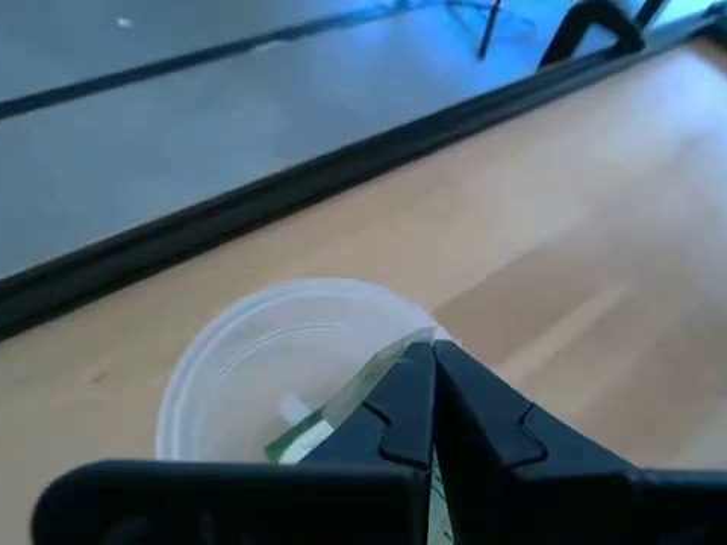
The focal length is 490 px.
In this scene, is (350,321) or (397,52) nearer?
(350,321)

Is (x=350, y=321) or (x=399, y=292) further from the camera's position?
(x=399, y=292)

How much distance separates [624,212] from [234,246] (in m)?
0.281

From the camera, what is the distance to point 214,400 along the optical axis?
0.569ft

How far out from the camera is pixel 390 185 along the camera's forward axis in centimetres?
33.3

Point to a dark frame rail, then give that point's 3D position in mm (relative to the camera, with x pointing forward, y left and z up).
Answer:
[335, 167], at (315, 18, 67)

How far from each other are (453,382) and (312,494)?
5.1 centimetres

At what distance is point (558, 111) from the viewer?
1.357 feet

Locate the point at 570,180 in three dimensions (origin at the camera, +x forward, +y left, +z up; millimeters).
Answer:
(369, -157, 69)

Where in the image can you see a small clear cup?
(277,371)

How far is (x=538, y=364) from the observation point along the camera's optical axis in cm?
27.9

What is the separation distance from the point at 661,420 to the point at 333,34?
77.23 inches

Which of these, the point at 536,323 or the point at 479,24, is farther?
the point at 479,24

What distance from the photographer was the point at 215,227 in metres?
0.278

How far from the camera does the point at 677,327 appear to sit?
31.1 cm

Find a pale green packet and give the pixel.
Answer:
(329, 418)

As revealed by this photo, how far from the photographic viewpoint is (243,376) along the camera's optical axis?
0.590 ft

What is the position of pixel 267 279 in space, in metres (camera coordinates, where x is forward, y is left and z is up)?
(0.277, 0.054, -0.004)

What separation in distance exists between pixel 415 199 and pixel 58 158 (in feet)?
4.468

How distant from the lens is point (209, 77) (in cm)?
164.6
